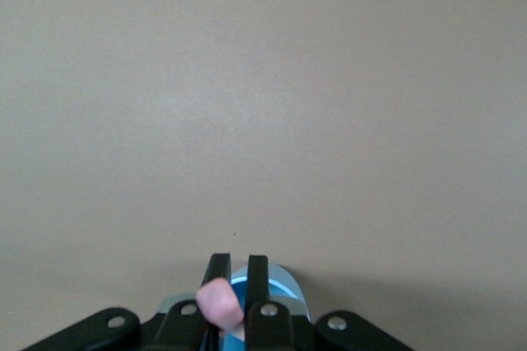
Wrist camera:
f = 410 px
Input: Width across the pink block, please. (in m)
Output: 0.011
Input: How long is the pink block in reality? (in m)
Output: 0.018
